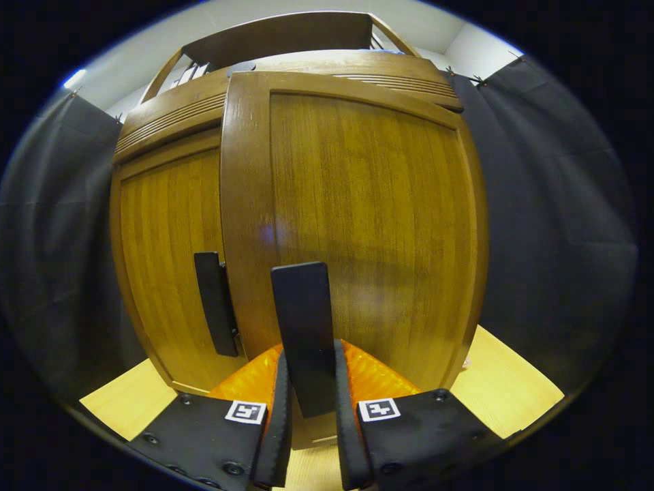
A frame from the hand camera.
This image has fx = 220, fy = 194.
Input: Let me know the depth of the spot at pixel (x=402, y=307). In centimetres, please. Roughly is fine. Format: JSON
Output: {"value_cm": 20}
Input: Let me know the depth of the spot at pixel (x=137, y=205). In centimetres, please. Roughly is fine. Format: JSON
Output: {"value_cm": 21}
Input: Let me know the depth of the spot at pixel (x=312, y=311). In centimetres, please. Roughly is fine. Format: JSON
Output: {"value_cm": 13}
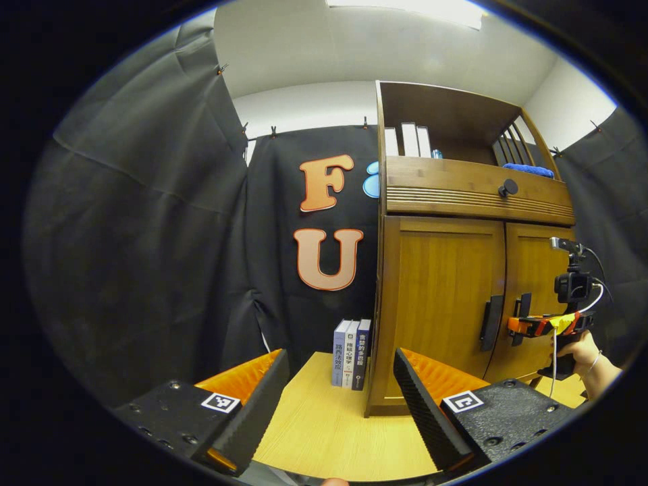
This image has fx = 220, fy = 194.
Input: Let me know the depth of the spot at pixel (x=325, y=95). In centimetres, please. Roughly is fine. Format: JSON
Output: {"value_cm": 145}
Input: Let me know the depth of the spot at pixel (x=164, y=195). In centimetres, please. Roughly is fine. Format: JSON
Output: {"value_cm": 49}
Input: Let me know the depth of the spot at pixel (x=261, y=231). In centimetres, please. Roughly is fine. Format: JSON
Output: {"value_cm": 108}
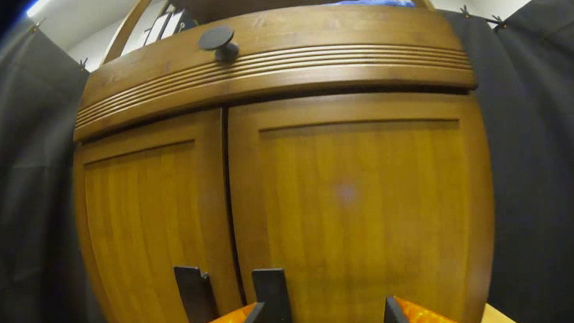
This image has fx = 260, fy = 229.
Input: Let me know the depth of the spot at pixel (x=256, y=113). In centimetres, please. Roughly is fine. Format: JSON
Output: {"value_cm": 25}
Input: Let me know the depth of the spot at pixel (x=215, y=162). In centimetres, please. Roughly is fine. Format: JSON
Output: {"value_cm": 24}
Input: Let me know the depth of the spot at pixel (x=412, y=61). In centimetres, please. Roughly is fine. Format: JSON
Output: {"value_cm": 23}
